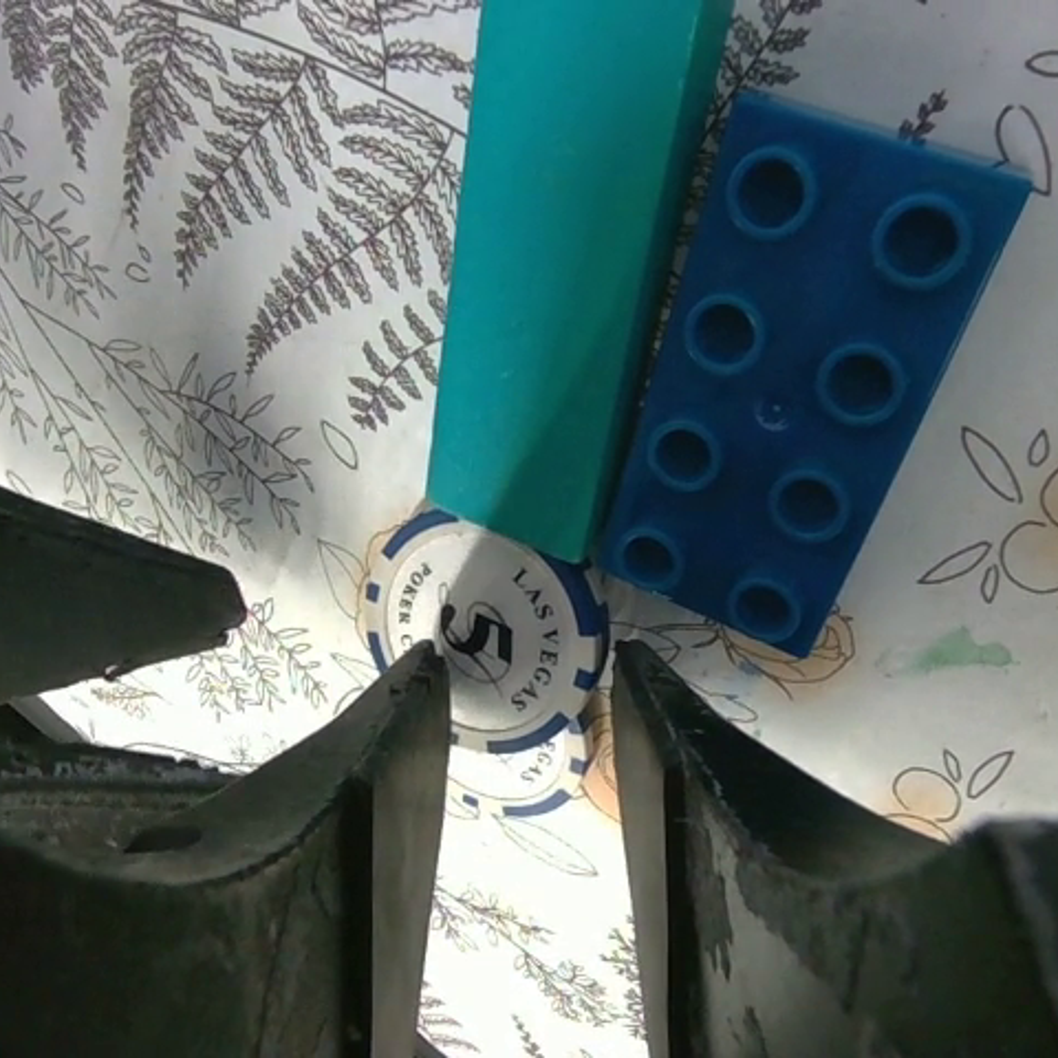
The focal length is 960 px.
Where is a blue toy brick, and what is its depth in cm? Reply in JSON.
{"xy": [854, 225], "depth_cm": 10.2}
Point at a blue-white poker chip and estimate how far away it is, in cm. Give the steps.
Pixel: (466, 589)
Edge pixels: (364, 594), (593, 685)
Size in pixels = √((593 - 364)² + (685 - 594)²) = 246 px
Physical size ≈ 4.0 cm
Depth = focal length × physical size / size in pixels = 960 × 4.0 / 246 = 15.6 cm
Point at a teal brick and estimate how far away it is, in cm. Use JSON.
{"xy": [594, 67], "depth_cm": 10.2}
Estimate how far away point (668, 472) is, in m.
0.119
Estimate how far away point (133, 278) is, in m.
0.162
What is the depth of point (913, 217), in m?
0.099
